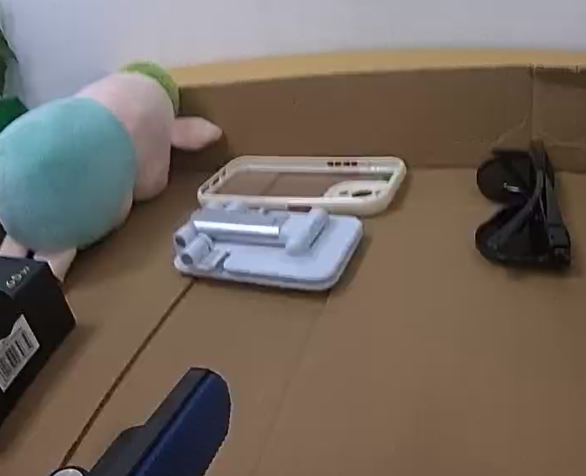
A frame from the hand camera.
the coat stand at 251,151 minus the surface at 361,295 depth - can't see any coat stand
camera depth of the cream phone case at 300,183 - 38.2 cm
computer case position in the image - computer case not visible
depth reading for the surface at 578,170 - 32.8 cm
